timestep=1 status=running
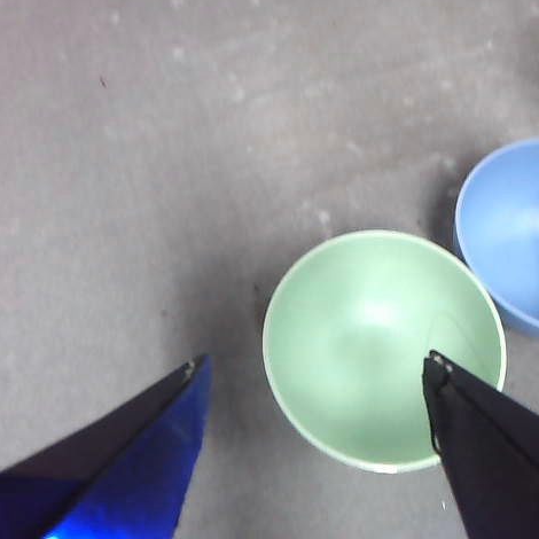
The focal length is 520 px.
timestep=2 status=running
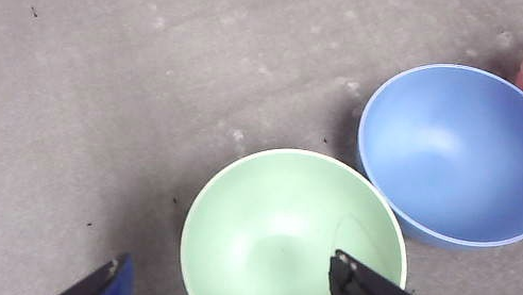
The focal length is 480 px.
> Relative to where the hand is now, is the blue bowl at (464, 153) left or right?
Right
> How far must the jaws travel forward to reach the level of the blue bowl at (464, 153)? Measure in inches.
11.4 inches
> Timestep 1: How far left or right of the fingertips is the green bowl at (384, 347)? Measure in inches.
Right 2.0 inches
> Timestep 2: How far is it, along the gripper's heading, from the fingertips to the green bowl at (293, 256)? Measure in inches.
9.0 inches
